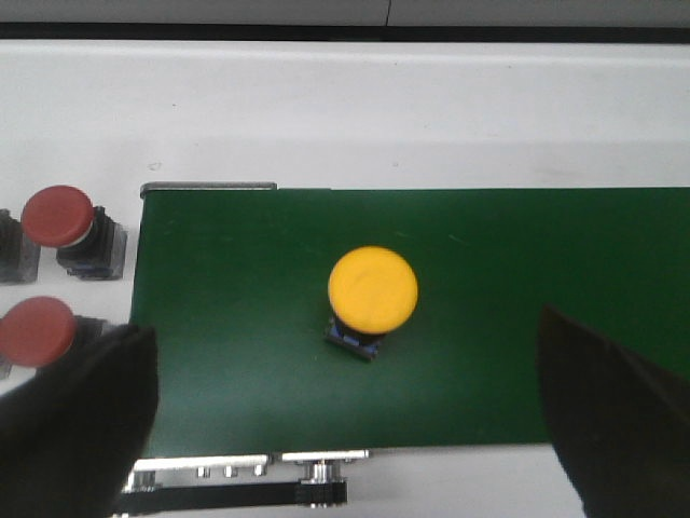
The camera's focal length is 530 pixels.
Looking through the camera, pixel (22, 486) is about 7.1 cm away.
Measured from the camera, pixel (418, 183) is 40.6 cm away.
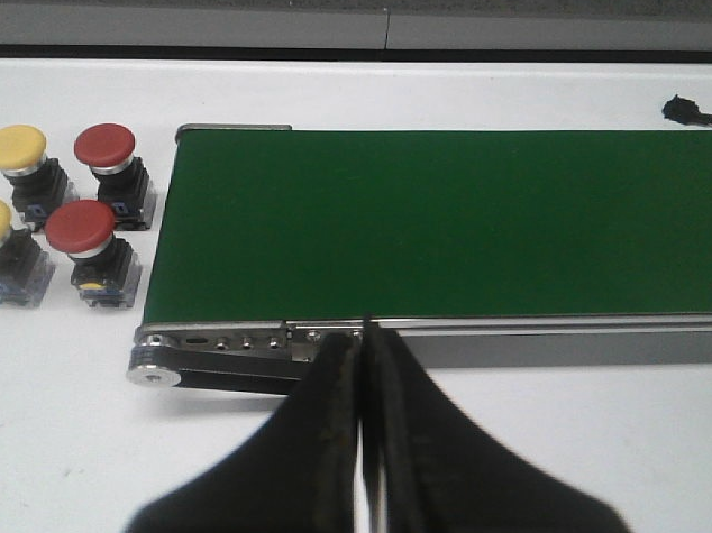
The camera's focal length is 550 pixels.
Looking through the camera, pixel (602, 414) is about 36.2 cm away.
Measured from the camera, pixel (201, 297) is 31.4 cm away.
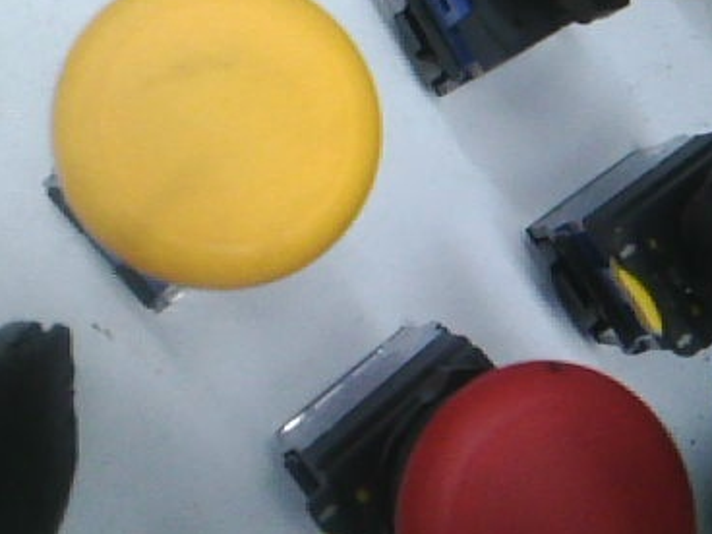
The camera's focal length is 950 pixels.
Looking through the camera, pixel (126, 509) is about 17.9 cm away.
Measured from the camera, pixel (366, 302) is 19.2 cm away.
